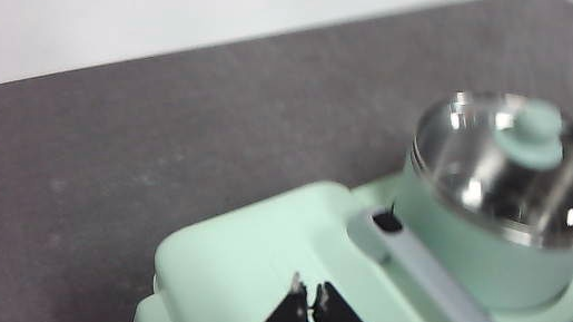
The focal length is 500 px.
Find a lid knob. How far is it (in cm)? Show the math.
Location: (531, 142)
Edges: (516, 114), (559, 161)
Size in the image = sqrt((559 - 516)**2 + (161 - 114)**2) = 64 px
True size ~ 4.8 cm
Depth = focal length * true size / size in the image = 500 * 4.8 / 64 = 37.5 cm
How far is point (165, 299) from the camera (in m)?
0.336
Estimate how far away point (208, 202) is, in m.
0.506
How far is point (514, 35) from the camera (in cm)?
82.7
